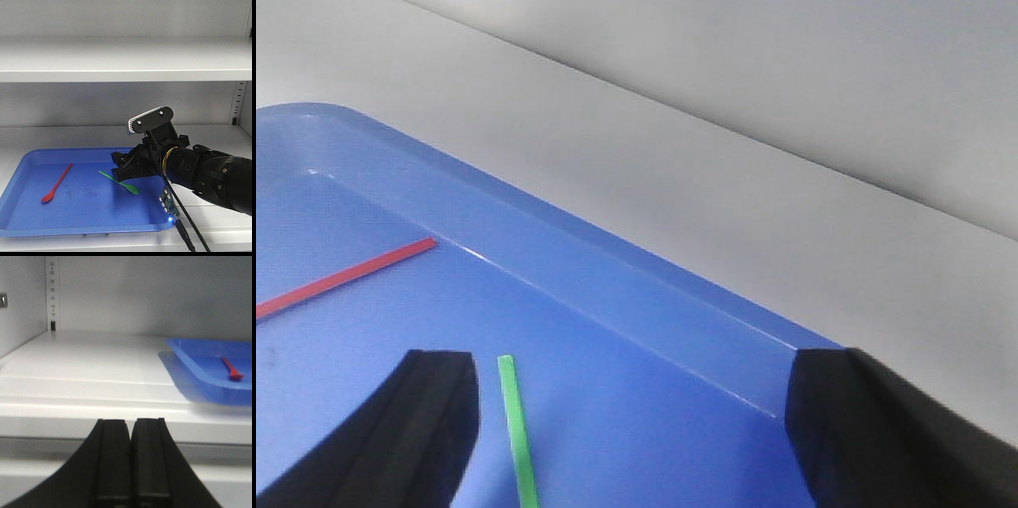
[INFO] Euclidean distance the tray at x=242, y=390 to the slotted strip at x=52, y=292: 517 mm
[INFO] deeper object, the slotted strip at x=52, y=292 vs the tray at x=242, y=390: the slotted strip
[INFO] range to the spot at pixel x=99, y=409: 267 mm
[INFO] the spot at pixel x=1, y=474 vs the spot at pixel x=29, y=316 nearer: the spot at pixel x=1, y=474
